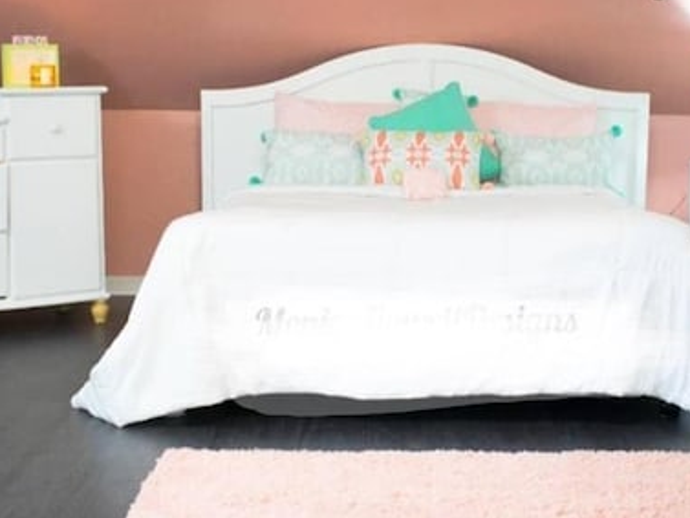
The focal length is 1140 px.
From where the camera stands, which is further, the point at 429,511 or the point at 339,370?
the point at 339,370

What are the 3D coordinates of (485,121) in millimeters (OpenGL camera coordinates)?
(602, 587, -4878)

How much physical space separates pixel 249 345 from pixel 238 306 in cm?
11

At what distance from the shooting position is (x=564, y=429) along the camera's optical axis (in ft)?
10.3

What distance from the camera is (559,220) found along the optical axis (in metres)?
3.21

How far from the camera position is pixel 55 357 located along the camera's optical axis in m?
4.04

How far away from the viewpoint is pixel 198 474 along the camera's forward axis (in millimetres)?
2684

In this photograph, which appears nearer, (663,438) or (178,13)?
(663,438)

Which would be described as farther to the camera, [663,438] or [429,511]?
[663,438]

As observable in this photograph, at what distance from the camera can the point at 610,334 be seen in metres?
3.14

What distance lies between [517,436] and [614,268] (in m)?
0.54

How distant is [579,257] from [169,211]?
2632mm

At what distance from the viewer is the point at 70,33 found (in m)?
4.94

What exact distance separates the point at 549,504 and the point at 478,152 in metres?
2.08

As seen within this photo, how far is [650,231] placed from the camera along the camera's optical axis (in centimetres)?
316

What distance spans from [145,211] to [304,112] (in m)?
1.00

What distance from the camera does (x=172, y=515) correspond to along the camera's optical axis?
241cm

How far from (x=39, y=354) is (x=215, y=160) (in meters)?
1.31

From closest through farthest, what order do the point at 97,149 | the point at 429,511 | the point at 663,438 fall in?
1. the point at 429,511
2. the point at 663,438
3. the point at 97,149

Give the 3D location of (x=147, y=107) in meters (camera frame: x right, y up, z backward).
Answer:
(-0.92, 0.70, -5.27)

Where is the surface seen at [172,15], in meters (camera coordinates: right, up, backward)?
(-0.74, 1.04, -4.86)

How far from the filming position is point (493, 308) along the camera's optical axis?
3.14m

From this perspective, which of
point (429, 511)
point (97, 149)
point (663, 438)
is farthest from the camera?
point (97, 149)
